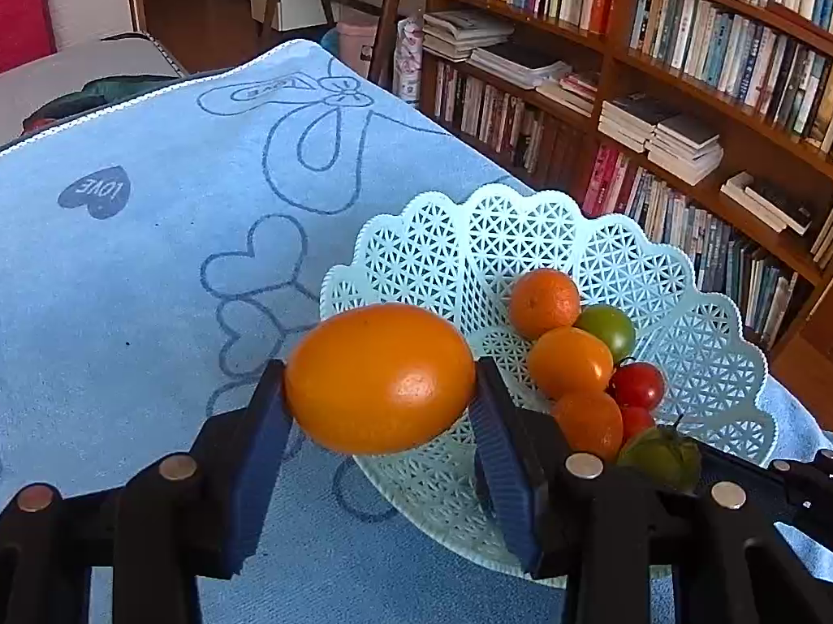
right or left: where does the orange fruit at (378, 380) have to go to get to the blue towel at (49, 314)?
left
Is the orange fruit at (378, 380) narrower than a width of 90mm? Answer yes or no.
Yes.
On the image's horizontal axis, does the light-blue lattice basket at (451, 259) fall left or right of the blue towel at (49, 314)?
right
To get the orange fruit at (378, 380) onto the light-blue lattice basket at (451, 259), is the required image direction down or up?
up
